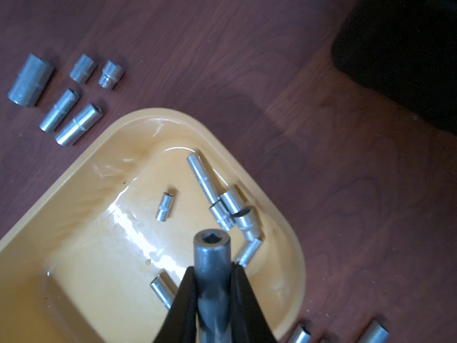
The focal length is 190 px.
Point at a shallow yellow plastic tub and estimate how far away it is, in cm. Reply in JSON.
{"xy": [58, 285], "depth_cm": 19.3}
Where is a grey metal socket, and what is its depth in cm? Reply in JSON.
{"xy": [81, 123], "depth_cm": 18.3}
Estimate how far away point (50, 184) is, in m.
0.194
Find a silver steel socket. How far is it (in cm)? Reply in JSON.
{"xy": [112, 72], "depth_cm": 18.1}
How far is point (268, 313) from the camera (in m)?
0.137
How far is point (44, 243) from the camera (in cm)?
17.1
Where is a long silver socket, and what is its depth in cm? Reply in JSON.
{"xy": [36, 72], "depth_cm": 18.4}
